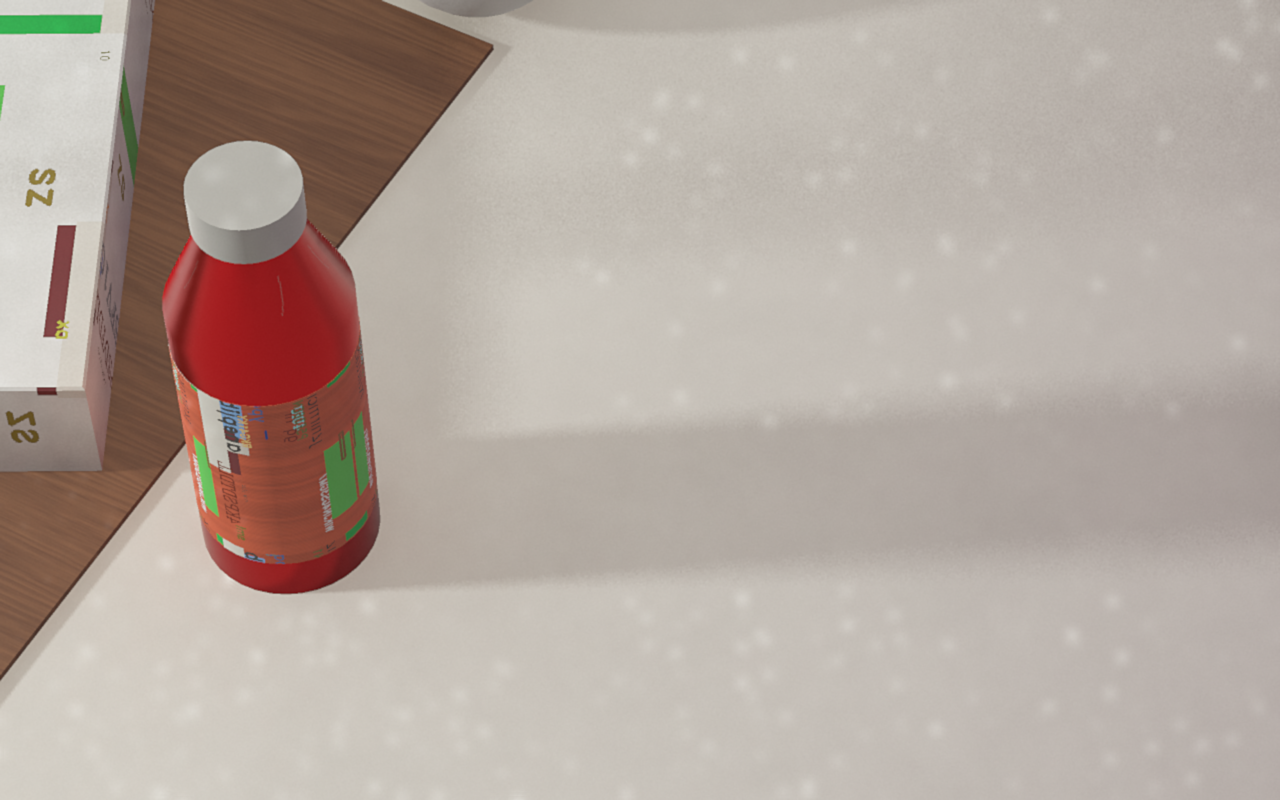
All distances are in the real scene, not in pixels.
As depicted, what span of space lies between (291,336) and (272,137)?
0.197m

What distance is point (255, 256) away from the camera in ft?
2.892

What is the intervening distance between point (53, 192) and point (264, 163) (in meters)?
0.152

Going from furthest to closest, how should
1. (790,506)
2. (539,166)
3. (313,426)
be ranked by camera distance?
(539,166) > (790,506) > (313,426)

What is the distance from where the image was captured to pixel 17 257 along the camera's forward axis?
100.3 cm

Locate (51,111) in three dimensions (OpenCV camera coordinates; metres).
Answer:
(-0.175, -0.086, 1.038)

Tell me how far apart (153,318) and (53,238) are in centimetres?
4.6

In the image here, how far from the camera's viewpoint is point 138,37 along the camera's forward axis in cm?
108.2

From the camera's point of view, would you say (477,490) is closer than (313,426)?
No

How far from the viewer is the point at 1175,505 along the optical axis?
0.998 metres

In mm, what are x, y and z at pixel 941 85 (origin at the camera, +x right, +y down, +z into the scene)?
(95, -99, 1099)

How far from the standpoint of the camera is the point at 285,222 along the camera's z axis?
0.878 m

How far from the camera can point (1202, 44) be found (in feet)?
3.638

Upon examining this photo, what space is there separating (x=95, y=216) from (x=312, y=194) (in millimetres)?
81

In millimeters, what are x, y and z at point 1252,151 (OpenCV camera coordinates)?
(189, -77, 1081)

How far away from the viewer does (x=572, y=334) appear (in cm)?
103.8

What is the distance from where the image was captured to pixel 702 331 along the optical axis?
1.038m

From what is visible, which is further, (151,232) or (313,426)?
(151,232)

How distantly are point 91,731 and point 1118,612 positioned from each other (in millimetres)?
286

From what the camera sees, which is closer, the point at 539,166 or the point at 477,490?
the point at 477,490

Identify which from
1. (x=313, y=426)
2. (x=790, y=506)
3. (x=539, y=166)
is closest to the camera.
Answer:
(x=313, y=426)

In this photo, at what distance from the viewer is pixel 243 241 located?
2.875 feet

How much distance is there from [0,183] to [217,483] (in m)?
0.134
